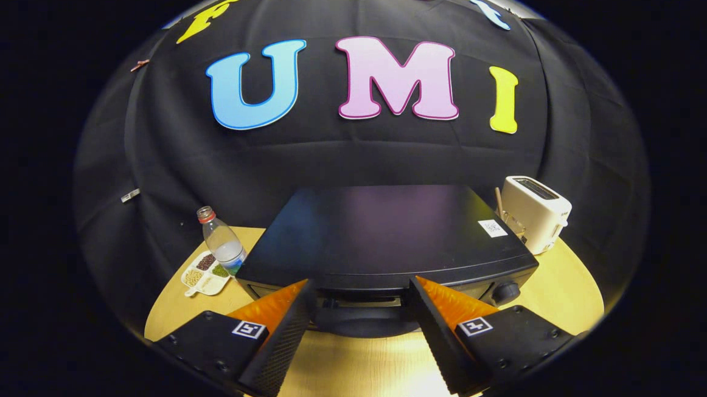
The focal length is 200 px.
Which of pixel (418, 111) and pixel (236, 197) is at the front, depth-wise?
Answer:
Looking at pixel (418, 111) and pixel (236, 197), what sits nearer the lens is pixel (418, 111).
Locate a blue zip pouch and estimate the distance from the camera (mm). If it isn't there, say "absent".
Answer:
absent
